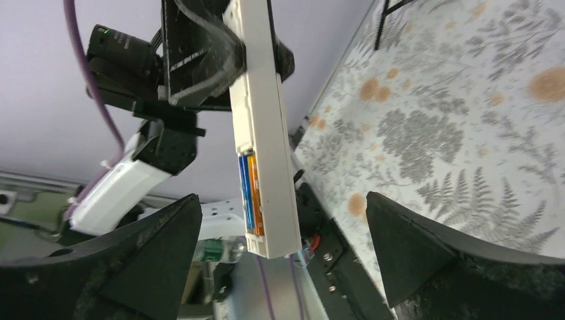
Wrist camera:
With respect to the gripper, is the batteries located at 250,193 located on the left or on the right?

Left

